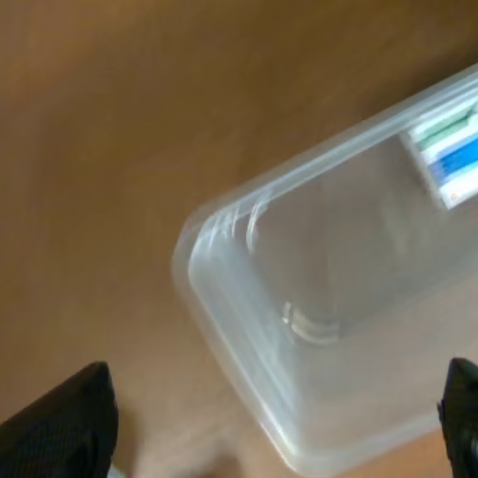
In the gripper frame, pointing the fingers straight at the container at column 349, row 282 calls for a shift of 43 mm to the right and 96 mm down.
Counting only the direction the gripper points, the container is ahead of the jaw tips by 183 mm.
